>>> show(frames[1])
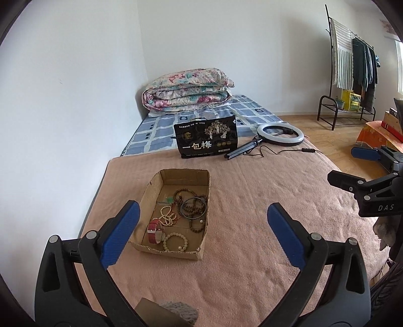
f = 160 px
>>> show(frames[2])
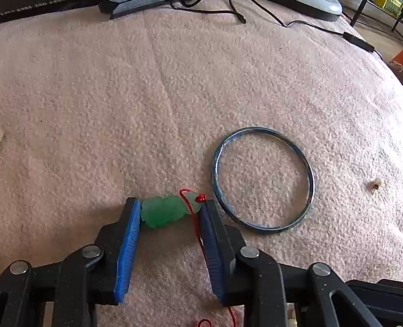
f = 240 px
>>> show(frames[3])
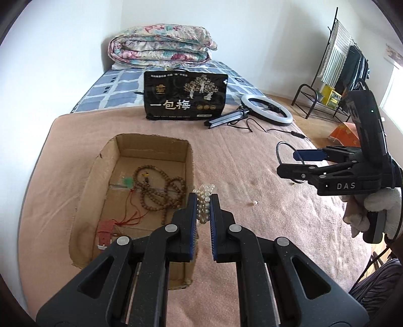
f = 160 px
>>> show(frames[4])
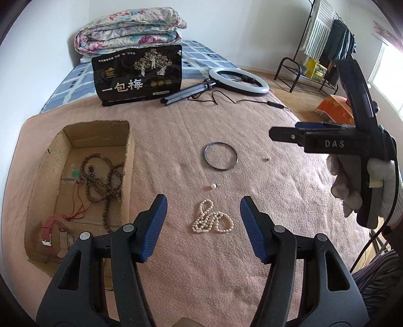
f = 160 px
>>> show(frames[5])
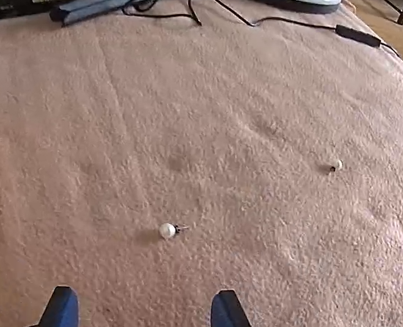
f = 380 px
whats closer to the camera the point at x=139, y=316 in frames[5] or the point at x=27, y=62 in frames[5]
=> point at x=139, y=316 in frames[5]
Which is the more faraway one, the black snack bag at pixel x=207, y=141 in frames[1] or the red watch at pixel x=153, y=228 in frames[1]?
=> black snack bag
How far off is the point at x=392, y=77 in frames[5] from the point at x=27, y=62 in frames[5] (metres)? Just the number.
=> 0.413
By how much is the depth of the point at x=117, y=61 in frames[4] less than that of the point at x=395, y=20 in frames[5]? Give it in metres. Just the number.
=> 1.310
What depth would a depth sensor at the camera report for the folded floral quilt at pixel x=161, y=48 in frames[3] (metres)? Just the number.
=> 0.805
